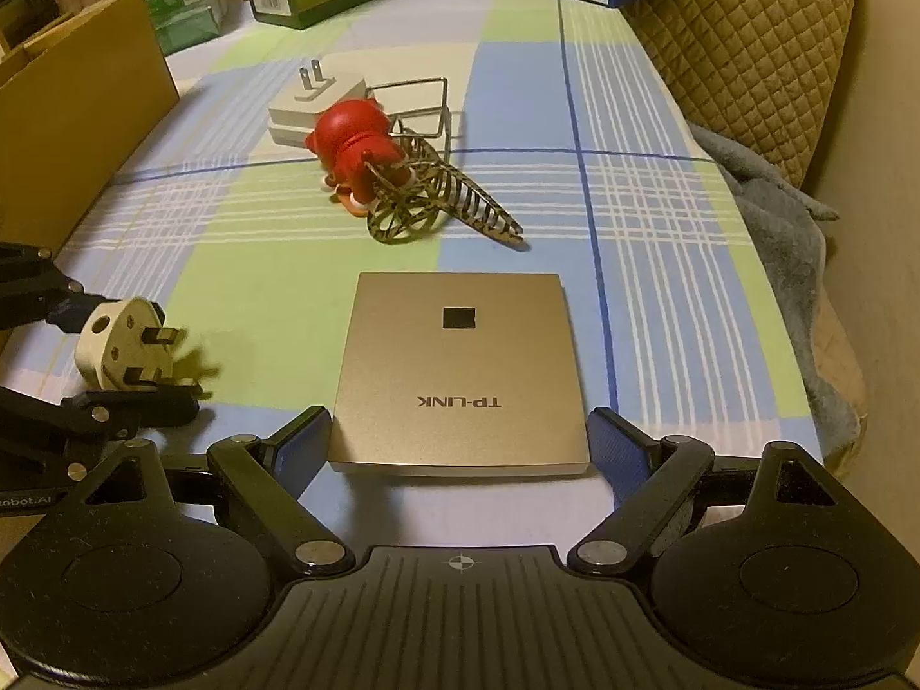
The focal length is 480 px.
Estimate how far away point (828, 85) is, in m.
0.529
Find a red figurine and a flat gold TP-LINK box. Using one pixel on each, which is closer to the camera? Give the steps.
Red figurine: at (353, 150), depth ≈ 24.2 cm
Flat gold TP-LINK box: at (462, 362), depth ≈ 15.8 cm
Comparison: 15.8 < 24.2
Closer: flat gold TP-LINK box
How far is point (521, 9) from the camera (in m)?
0.444
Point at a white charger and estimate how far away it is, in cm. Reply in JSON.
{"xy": [314, 105], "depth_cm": 28.7}
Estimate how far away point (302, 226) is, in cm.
25.5
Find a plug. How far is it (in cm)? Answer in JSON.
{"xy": [121, 349], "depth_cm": 15.6}
